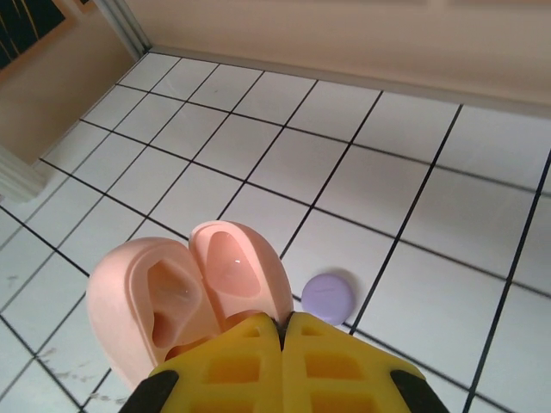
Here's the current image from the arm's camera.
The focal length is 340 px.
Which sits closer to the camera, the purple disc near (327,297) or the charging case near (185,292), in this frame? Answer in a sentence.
Between the purple disc near (327,297) and the charging case near (185,292), the one more in the foreground is the charging case.
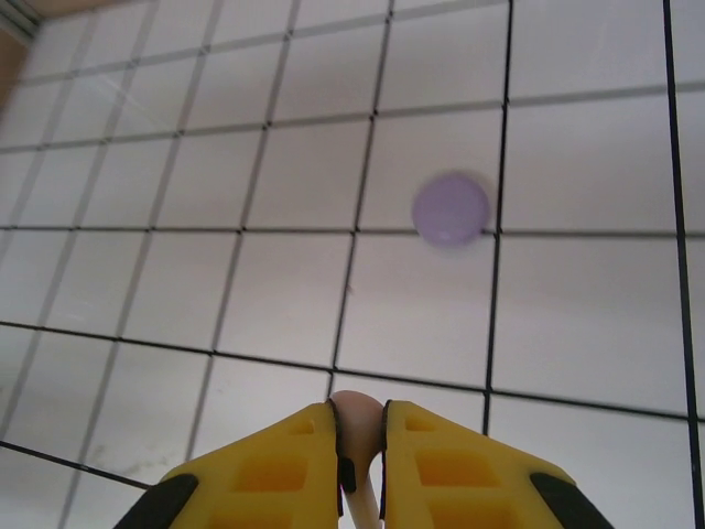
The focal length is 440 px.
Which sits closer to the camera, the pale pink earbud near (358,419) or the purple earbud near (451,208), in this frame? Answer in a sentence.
Between the pale pink earbud near (358,419) and the purple earbud near (451,208), the one more in the foreground is the pale pink earbud.
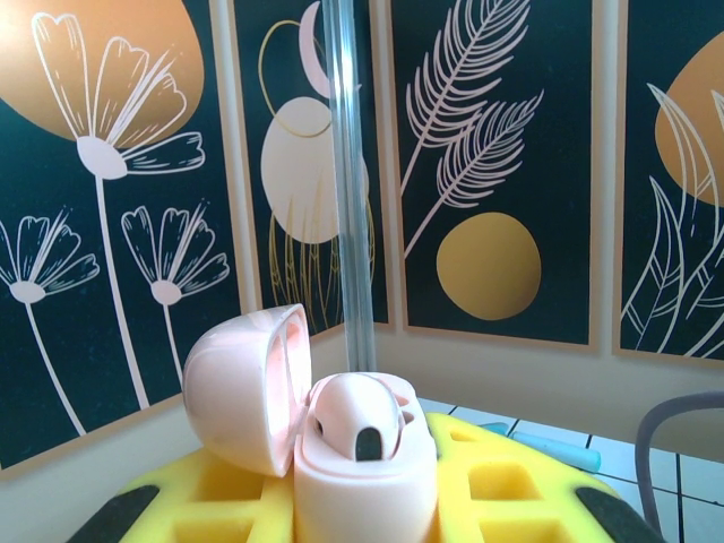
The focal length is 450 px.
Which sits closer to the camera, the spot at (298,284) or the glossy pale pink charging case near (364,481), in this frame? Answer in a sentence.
Between the spot at (298,284) and the glossy pale pink charging case near (364,481), the one more in the foreground is the glossy pale pink charging case near (364,481).
